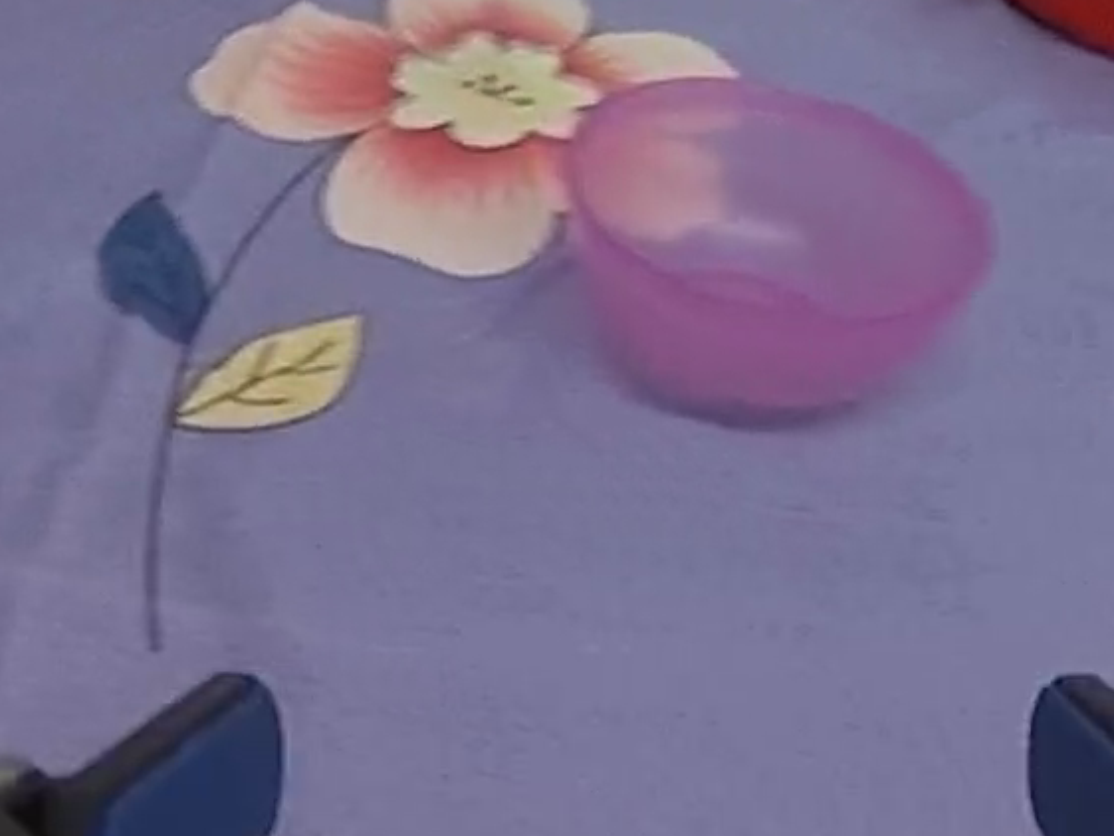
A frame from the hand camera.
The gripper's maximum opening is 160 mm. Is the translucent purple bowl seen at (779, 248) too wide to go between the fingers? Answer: No
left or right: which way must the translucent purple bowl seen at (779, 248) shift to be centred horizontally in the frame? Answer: left
